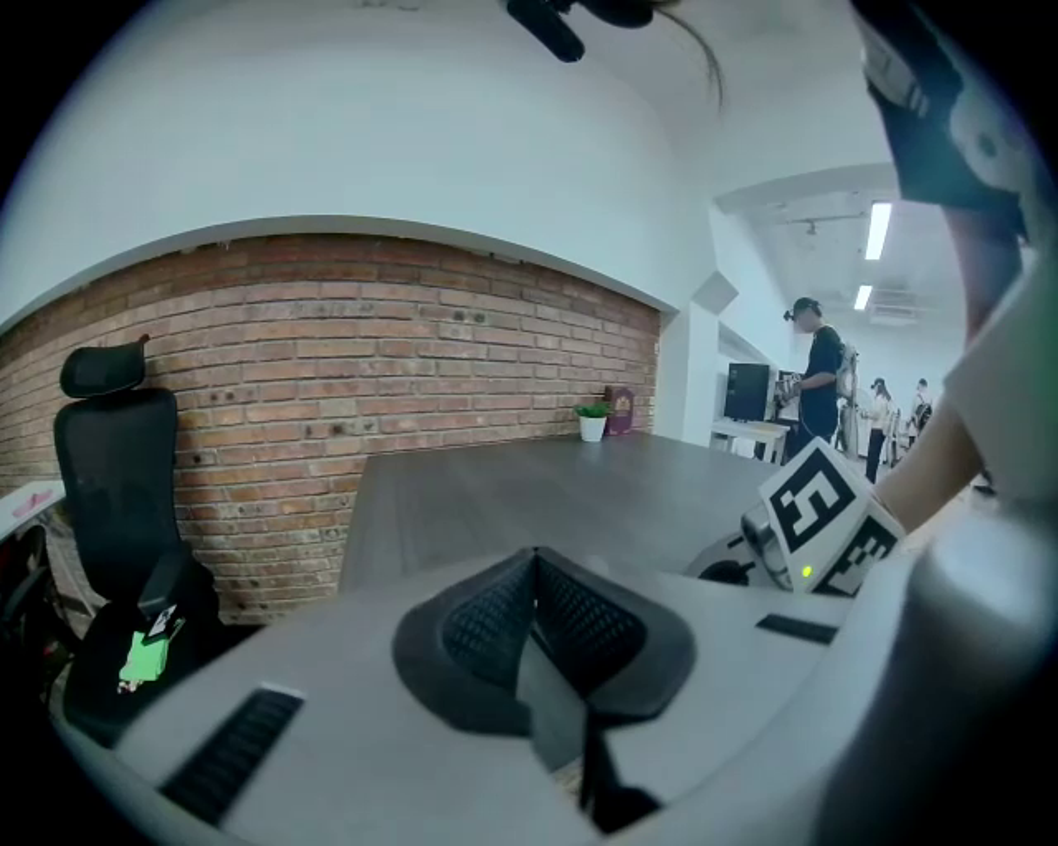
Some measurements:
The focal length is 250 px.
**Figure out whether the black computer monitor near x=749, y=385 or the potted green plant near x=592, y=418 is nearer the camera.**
The potted green plant.

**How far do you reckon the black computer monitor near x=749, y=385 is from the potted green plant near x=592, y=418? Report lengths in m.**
About 1.610m.

